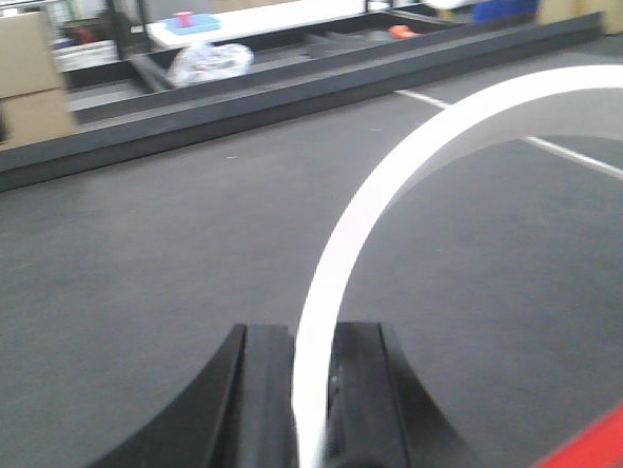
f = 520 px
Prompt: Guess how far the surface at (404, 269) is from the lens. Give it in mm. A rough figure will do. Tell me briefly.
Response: I'd say 700 mm.

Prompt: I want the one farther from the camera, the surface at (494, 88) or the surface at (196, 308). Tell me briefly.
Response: The surface at (196, 308) is further.

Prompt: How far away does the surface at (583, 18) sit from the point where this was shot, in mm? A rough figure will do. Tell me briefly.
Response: It's 1611 mm away.

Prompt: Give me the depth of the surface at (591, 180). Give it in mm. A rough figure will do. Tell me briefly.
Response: Approximately 861 mm.

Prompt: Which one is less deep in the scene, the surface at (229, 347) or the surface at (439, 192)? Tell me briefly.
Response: The surface at (229, 347) is closer to the camera.

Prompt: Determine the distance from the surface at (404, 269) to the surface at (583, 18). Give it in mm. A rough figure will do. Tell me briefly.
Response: roughly 1370 mm

